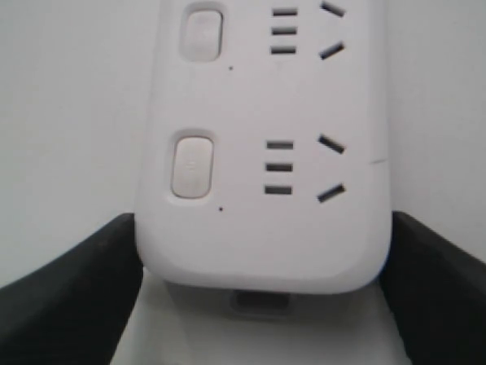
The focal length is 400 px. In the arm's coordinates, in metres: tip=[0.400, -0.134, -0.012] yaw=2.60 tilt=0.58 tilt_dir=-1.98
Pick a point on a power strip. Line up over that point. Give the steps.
Power strip: at (263, 194)
Going straight down, the gripper lands at: (264, 258)
Gap right in the picture ≈ 0.000 m
Gap up in the picture ≈ 0.017 m
Picture right, in the arm's axes = (cos(yaw), sin(yaw)) = (cos(2.60), sin(2.60)) = (-0.857, 0.516)
Picture up, in the arm's axes = (-sin(yaw), cos(yaw)) = (-0.516, -0.857)
Move = gap right * picture right + gap up * picture up = 0.000 * (-0.857, 0.516) + 0.017 * (-0.516, -0.857) = (-0.009, -0.015) m
Goal = tip + move = (0.400, -0.134) + (-0.009, -0.015) = (0.391, -0.149) m
Distance to move = sqrt((-0.009)^2 + (-0.015)^2) = 0.017 m
Already lined up (within 0.02 m)? 0.017 < 0.02, so yes
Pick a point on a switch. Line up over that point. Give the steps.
Switch: at (194, 151)
Going straight down, the gripper lands at: (264, 258)
Gap right in the picture ≈ -0.019 m
Gap up in the picture ≈ 0.029 m
Picture right, in the arm's axes = (cos(yaw), sin(yaw)) = (cos(2.60), sin(2.60)) = (-0.857, 0.516)
Picture up, in the arm's axes = (-sin(yaw), cos(yaw)) = (-0.516, -0.857)
Move = gap right * picture right + gap up * picture up = -0.019 * (-0.857, 0.516) + 0.029 * (-0.516, -0.857) = (0.001, -0.035) m
Goal = tip + move = (0.400, -0.134) + (0.001, -0.035) = (0.401, -0.169) m
Distance to move = sqrt(0.001^2 + (-0.035)^2) = 0.035 m
Already lined up (within 0.02 m)? 0.035 >= 0.02, so no
